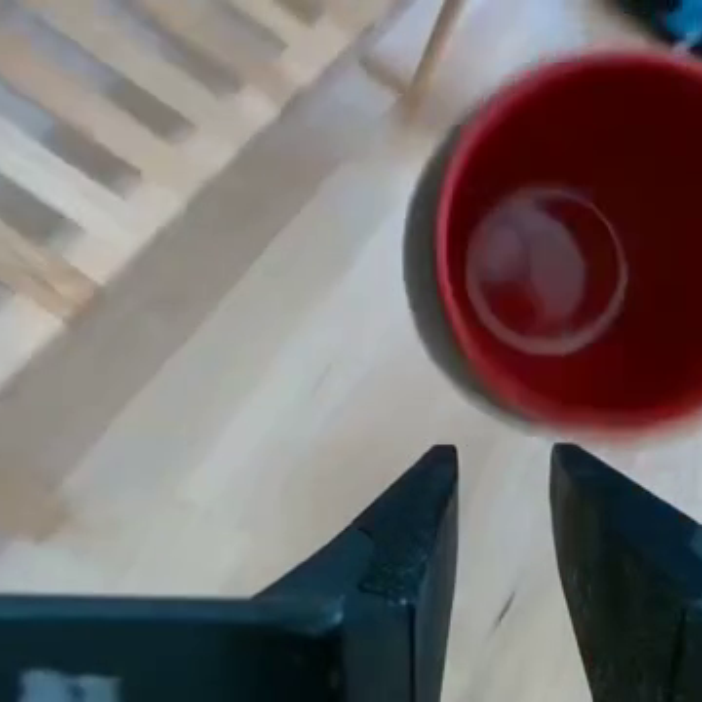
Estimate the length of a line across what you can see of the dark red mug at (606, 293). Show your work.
Real size ~ 8.7 cm
Endpoints: (606, 53), (606, 429)
Apparent size = 429 - 53 = 376 px
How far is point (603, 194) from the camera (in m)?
0.185
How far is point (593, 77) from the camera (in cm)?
14.8
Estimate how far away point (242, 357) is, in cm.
36.5
